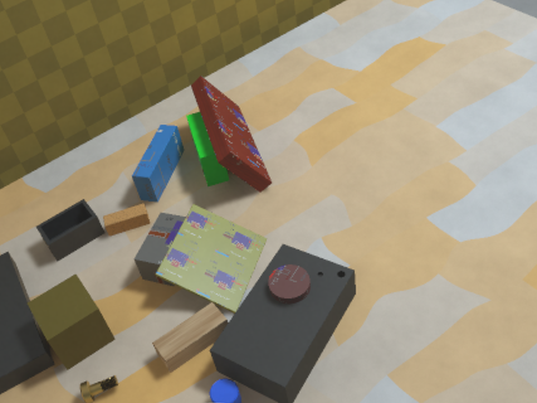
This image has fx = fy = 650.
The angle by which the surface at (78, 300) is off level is 0°.
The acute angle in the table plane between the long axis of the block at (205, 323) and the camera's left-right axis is 37°.
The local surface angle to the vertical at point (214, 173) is 0°.
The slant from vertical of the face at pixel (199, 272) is 65°.
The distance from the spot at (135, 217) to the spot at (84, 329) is 7 inches.
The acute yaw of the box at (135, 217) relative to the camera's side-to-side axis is 17°.
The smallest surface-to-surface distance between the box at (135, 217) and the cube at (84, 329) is 4 inches.
